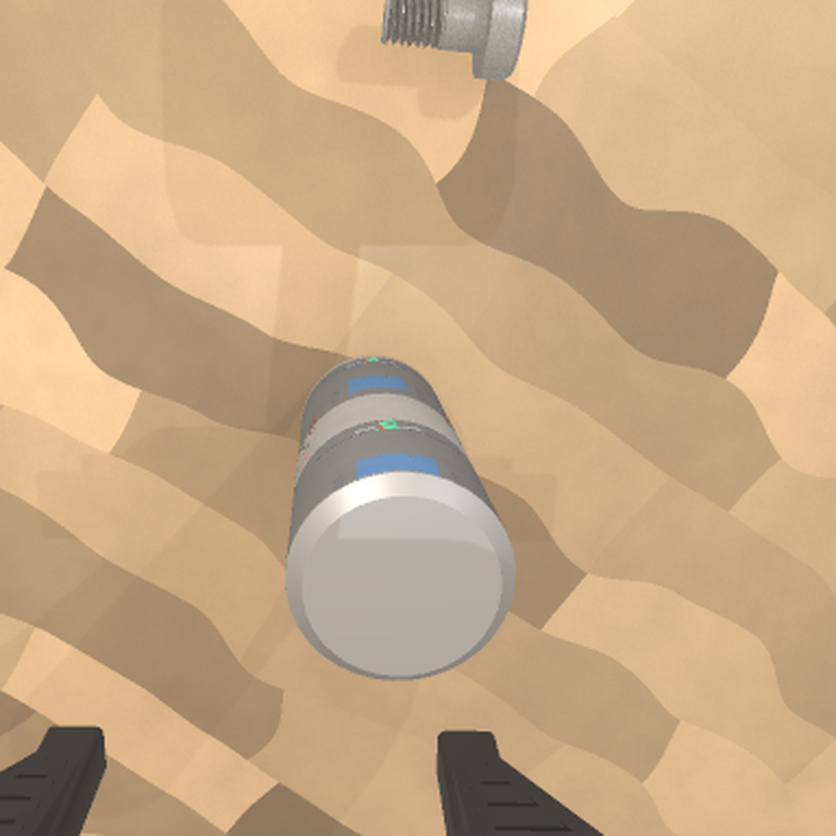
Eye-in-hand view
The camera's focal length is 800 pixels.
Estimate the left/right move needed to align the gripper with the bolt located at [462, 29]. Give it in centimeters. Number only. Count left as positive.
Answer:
-4.8
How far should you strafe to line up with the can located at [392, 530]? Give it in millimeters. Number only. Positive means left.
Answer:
-22
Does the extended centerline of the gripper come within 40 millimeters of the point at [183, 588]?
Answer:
No.
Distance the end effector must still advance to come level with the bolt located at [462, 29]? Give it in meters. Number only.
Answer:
0.173
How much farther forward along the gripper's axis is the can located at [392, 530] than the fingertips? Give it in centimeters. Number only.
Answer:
5.9
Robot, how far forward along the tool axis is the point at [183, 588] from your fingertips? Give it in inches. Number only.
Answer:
7.5
